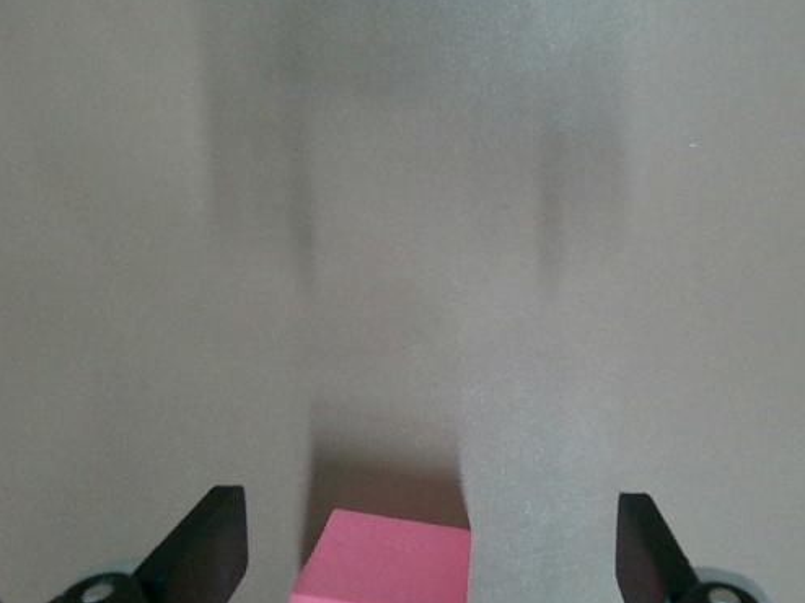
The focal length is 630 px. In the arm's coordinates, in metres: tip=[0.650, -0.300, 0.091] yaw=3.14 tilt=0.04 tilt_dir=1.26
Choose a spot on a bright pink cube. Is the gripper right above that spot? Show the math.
Bright pink cube: at (378, 600)
Spot straight below the gripper: (450, 407)
Gap right in the image ≈ -0.024 m
Gap up in the image ≈ -0.050 m
Image right, in the arm's axes = (cos(yaw), sin(yaw)) = (cos(3.14), sin(3.14)) = (-1.000, 0.002)
Image up, in the arm's axes = (-sin(yaw), cos(yaw)) = (-0.002, -1.000)
Move = gap right * image right + gap up * image up = -0.024 * (-1.000, 0.002) + (-0.050) * (-0.002, -1.000) = (0.024, 0.050) m
Target = tip + move = (0.650, -0.300) + (0.024, 0.050) = (0.674, -0.250) m
Length of the move = sqrt(0.024^2 + 0.050^2) = 0.055 m
Lined up (within 0.02 m)? 0.055 >= 0.02, so no
